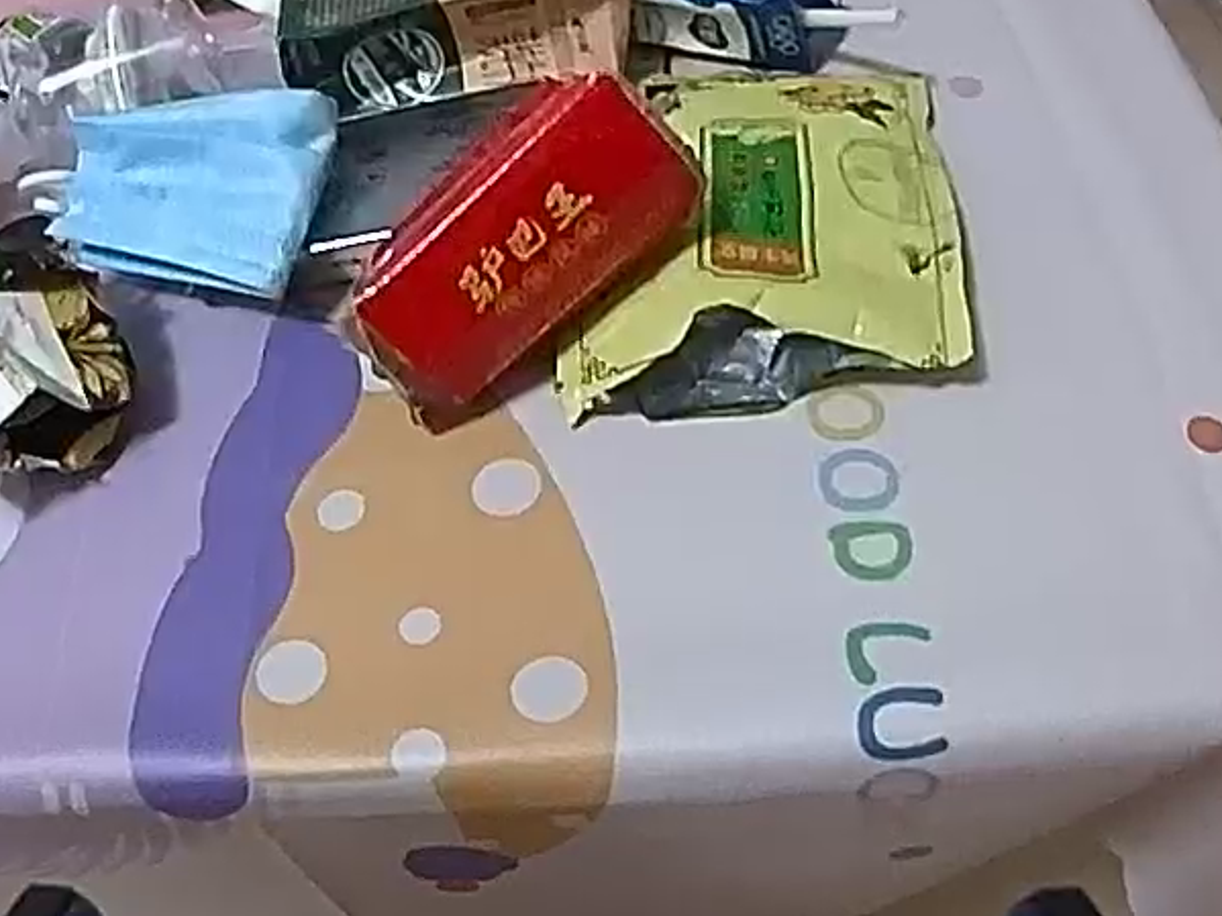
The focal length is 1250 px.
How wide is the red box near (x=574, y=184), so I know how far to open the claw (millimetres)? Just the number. 49
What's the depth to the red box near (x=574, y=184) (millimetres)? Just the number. 294
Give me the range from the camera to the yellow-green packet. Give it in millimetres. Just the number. 325
